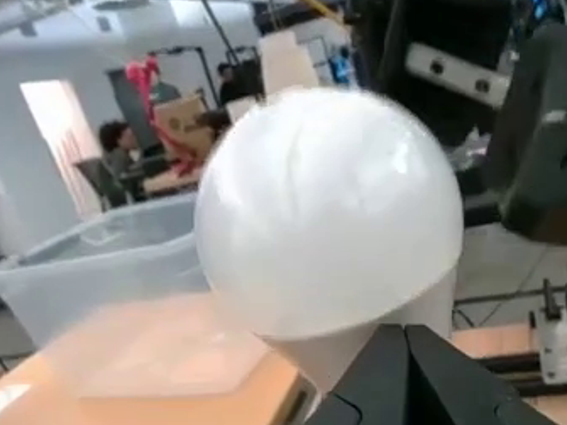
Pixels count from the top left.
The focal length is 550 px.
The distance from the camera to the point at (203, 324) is 80.3 cm.
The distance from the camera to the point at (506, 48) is 22.1 cm.
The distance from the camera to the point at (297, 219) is 12.4 cm.
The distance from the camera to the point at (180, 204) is 107.3 cm.
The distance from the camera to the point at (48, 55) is 571.3 cm.
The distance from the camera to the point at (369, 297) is 11.7 cm.
